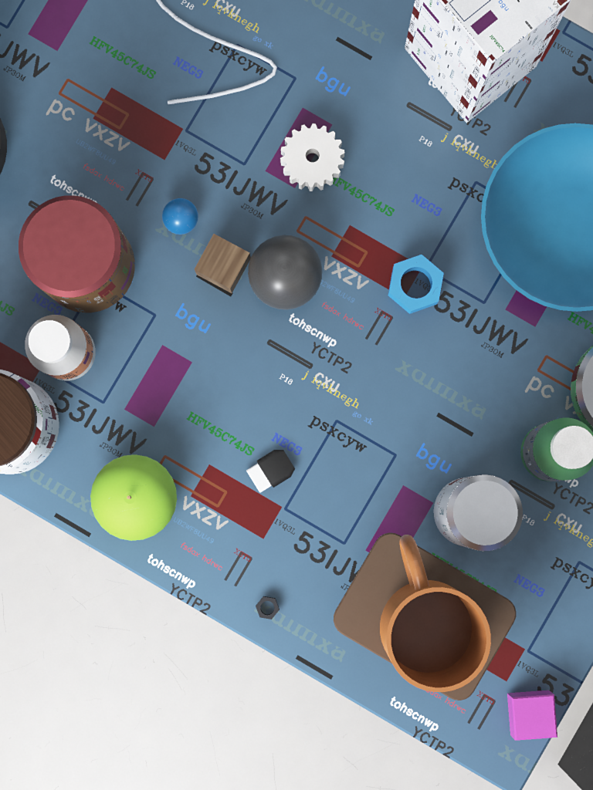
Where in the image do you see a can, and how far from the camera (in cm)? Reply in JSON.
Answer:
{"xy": [76, 254], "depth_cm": 125.1}

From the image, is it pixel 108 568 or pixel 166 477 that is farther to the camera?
pixel 108 568

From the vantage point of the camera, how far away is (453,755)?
1.34m

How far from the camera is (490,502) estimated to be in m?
1.22

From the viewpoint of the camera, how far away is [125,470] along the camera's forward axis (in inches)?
51.08

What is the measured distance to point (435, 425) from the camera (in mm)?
1353

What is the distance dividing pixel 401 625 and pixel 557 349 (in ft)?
0.83

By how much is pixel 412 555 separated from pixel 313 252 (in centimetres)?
26.3

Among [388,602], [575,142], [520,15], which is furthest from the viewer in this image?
[575,142]

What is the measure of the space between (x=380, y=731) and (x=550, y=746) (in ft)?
0.70

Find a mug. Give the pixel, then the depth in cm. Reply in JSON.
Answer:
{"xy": [433, 629], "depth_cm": 126.7}

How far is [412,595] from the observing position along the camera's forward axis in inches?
45.92

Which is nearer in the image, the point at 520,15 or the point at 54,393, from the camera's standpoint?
the point at 520,15

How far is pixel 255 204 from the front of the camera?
1.36 meters

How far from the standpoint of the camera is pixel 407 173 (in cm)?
136.5

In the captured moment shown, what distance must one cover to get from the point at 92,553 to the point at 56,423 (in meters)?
0.89

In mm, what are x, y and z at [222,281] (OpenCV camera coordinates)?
(-56, -86, 1329)

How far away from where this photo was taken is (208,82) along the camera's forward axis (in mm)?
1370

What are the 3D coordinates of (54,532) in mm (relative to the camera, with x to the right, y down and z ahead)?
(-305, 174, 2203)
